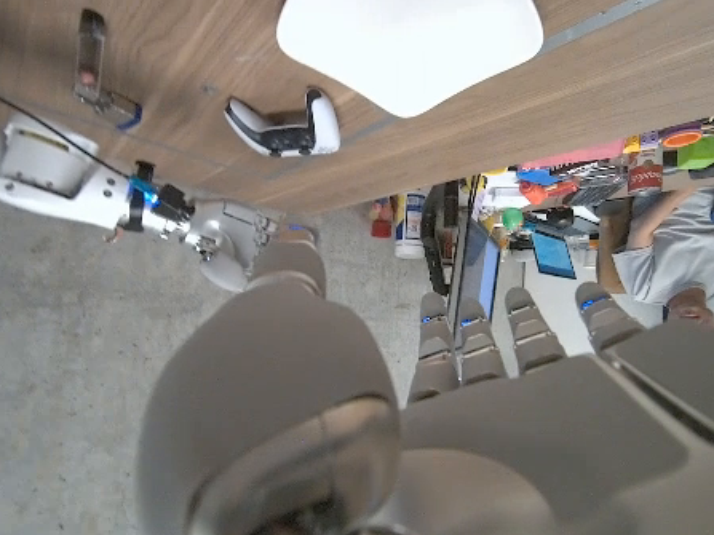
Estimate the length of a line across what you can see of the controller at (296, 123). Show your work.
Physical size ~ 15.1 cm
Edges: (236, 131), (337, 119)
Size in the image = sqrt((337 - 236)**2 + (131 - 119)**2) = 102 px
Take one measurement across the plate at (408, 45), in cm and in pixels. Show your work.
Physical size ~ 25.3 cm
Edges: (283, 52), (539, 52)
Size in the image = 539 - 283 = 256 px
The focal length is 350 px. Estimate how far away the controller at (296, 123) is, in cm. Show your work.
Distance = focal length * physical size / size in the image = 350 * 15.1 / 102 = 51.8 cm
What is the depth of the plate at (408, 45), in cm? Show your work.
Distance = focal length * physical size / size in the image = 350 * 25.3 / 256 = 34.6 cm
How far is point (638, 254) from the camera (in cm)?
149.3
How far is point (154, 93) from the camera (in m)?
0.498
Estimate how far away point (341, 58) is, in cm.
38.2
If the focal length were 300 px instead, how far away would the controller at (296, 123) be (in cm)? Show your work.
Distance = focal length * physical size / size in the image = 300 * 15.1 / 102 = 44.4 cm
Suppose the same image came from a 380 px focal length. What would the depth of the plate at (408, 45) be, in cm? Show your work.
Distance = focal length * physical size / size in the image = 380 * 25.3 / 256 = 37.6 cm
